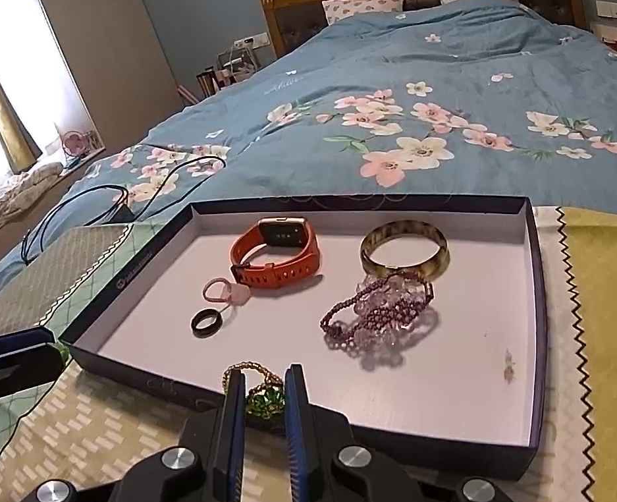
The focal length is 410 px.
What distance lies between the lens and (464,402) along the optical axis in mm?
180

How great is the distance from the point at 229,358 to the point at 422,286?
4.94 inches

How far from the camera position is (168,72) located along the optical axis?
8.994ft

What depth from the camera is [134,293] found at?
0.32 m

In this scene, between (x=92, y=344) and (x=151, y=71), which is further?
(x=151, y=71)

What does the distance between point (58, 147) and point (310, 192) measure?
8.285 ft

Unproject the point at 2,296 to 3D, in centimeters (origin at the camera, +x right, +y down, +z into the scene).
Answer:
(-38.8, 5.2, 40.6)

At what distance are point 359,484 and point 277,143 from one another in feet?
2.13

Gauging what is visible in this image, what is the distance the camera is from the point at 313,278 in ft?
0.94

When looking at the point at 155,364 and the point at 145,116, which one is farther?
the point at 145,116

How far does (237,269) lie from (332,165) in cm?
31.6

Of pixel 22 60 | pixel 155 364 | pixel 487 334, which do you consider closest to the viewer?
pixel 487 334

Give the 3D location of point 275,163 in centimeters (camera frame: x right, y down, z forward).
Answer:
(-4.9, -13.4, 61.0)

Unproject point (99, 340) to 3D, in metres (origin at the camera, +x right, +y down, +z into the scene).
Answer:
(-0.162, 0.068, 0.279)

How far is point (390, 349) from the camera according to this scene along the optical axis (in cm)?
22.0

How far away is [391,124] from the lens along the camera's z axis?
0.66m

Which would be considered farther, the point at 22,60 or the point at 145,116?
the point at 145,116

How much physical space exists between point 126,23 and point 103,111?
716mm

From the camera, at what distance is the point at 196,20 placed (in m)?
2.43

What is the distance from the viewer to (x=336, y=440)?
0.285ft

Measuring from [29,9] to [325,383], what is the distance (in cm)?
282.6

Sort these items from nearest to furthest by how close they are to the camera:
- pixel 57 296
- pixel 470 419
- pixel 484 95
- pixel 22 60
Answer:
pixel 470 419, pixel 57 296, pixel 484 95, pixel 22 60

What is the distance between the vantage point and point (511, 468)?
13.3 centimetres
